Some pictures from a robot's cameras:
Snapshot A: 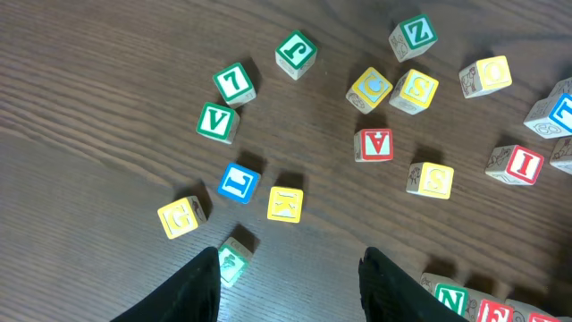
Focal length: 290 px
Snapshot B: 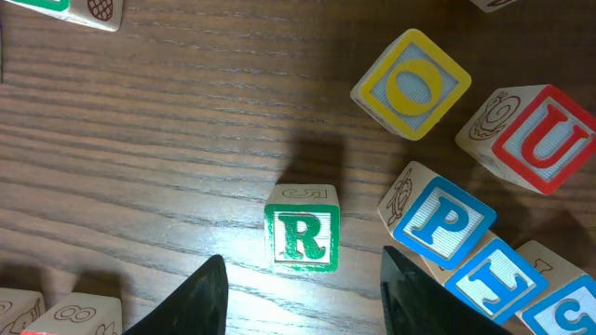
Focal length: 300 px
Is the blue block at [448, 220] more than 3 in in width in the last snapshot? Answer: nope
